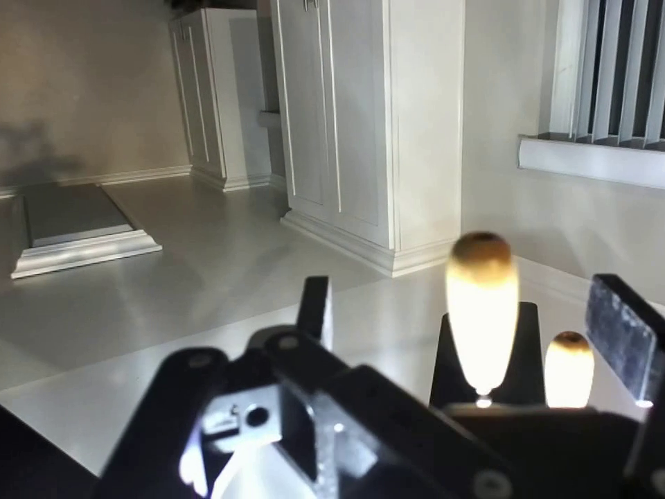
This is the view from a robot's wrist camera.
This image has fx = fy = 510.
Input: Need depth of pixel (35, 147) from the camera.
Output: 3.63 metres
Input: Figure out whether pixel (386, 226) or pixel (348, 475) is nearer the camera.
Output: Pixel (348, 475)
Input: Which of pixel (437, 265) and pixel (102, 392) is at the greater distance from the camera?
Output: Pixel (437, 265)
